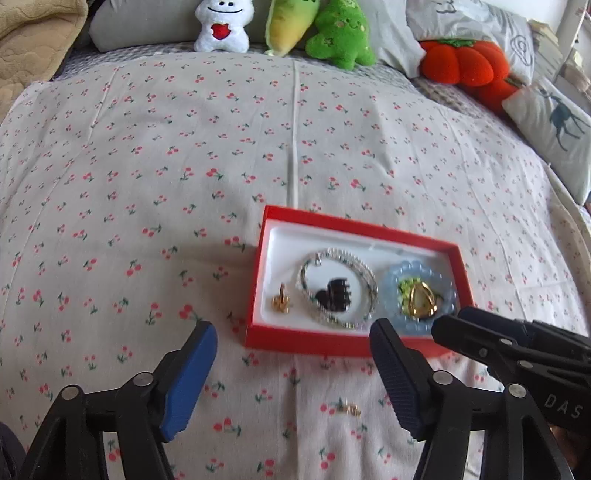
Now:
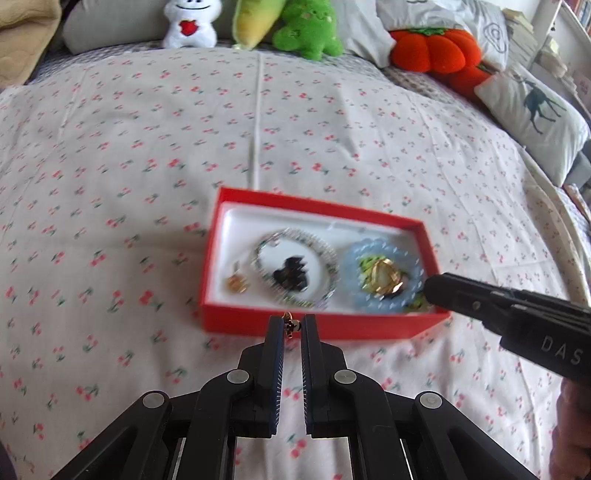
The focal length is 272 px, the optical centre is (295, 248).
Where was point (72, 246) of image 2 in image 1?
[105, 253]
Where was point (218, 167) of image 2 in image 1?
[257, 179]
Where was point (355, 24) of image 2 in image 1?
[387, 34]
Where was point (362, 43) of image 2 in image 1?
[393, 53]
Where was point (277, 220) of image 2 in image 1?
[320, 240]
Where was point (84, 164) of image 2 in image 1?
[117, 168]
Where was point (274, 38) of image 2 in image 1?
[307, 46]
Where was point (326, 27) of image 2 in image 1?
[359, 36]
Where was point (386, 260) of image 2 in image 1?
[423, 283]
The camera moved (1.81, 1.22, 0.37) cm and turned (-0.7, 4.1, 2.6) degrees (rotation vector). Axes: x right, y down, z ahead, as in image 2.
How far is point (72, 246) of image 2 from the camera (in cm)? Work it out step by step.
Match in image 1: (105, 253)
Lens distortion: too large to triangulate
Estimated depth: about 18.6 cm
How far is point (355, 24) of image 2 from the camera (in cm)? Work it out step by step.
Match in image 1: (387, 34)
Lens distortion: too large to triangulate
Estimated depth: about 51.9 cm
